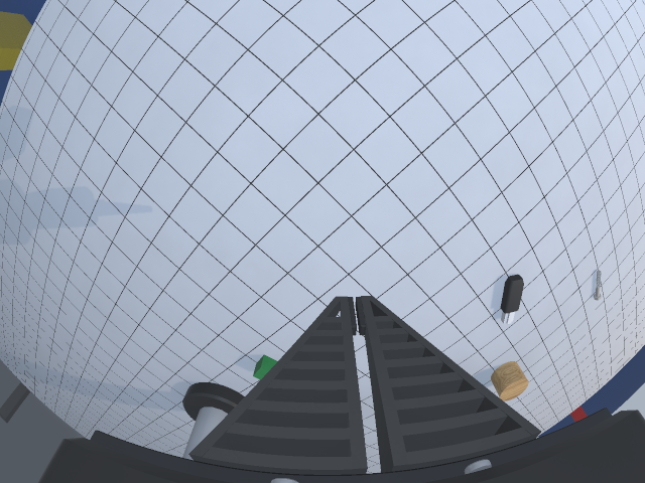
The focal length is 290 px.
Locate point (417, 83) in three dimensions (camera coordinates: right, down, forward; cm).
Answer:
(6.6, -10.9, 17.4)

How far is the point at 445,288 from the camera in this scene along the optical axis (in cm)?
23.7

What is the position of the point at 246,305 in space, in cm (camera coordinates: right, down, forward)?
(-6.7, 5.7, 24.8)

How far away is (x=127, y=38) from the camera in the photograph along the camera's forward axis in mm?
156

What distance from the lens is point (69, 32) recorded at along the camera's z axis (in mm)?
145

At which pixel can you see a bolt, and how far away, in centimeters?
(598, 286), 23.0 centimeters

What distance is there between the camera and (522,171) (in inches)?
7.64

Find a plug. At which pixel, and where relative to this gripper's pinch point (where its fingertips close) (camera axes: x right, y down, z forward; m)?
(511,298), offset (0.162, 0.030, 0.118)

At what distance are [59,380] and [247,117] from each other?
58.8 cm

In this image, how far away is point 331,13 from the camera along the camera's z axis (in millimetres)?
156

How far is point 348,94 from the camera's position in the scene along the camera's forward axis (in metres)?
0.18

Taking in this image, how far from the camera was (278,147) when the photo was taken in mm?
195

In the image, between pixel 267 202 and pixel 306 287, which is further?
pixel 306 287

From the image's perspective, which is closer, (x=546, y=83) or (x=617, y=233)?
(x=546, y=83)

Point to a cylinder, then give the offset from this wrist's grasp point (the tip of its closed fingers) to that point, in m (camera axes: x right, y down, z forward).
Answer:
(509, 380), offset (0.199, 0.135, 0.148)

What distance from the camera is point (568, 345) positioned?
274 mm

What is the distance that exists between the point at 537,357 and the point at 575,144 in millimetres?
258

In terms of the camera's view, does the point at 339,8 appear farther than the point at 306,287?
No

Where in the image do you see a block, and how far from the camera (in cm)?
(263,366), 25.8 cm

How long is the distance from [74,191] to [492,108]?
37.1 centimetres

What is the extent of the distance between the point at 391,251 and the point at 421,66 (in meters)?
0.14
